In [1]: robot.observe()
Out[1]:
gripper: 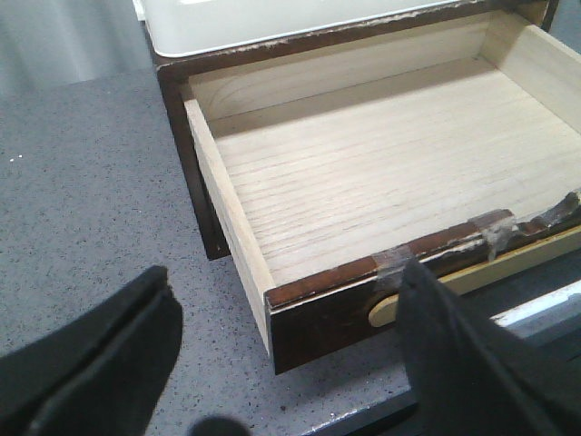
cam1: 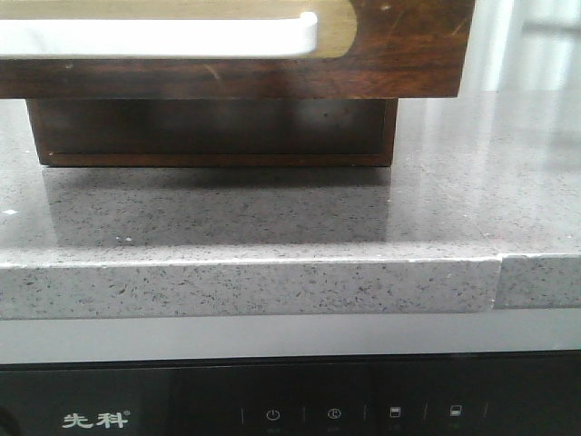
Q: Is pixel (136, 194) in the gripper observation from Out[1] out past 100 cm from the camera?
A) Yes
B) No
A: B
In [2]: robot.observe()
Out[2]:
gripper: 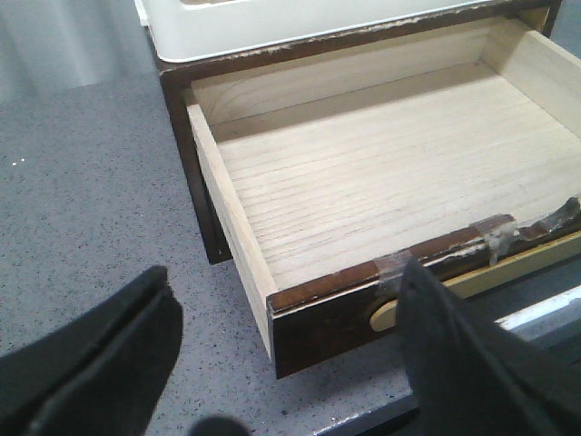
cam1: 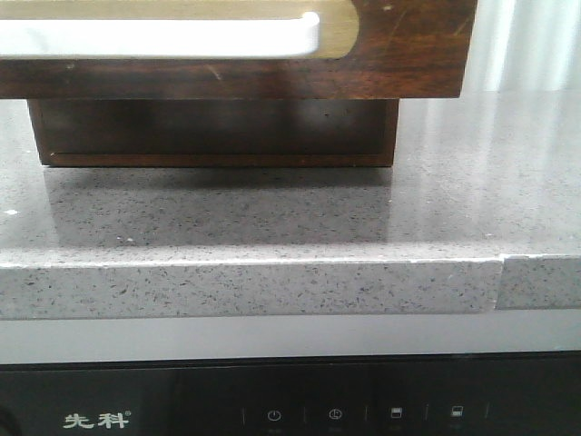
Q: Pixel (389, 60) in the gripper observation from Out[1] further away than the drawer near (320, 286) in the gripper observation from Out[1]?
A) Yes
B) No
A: A
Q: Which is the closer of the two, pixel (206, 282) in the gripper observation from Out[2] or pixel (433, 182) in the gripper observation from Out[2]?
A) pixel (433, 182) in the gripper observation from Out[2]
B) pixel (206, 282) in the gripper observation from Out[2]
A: A
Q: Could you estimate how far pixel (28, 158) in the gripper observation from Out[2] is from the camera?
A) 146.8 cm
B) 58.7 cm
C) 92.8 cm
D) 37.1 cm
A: B
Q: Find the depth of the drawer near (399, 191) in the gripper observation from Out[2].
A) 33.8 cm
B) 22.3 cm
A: A
